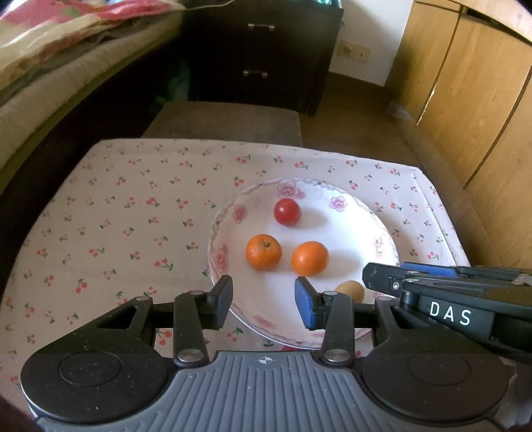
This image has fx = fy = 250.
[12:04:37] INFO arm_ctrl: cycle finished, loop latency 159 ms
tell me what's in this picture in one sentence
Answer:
a black gripper reaches toward a white plate with a pink flowery rim, holding two round orange things, a small red one and a brownish one.
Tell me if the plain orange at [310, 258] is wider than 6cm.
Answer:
No.
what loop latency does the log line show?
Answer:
159 ms
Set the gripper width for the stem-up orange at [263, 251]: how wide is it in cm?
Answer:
3.4
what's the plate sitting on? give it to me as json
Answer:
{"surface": "table covered with a light cloth with a small red print"}
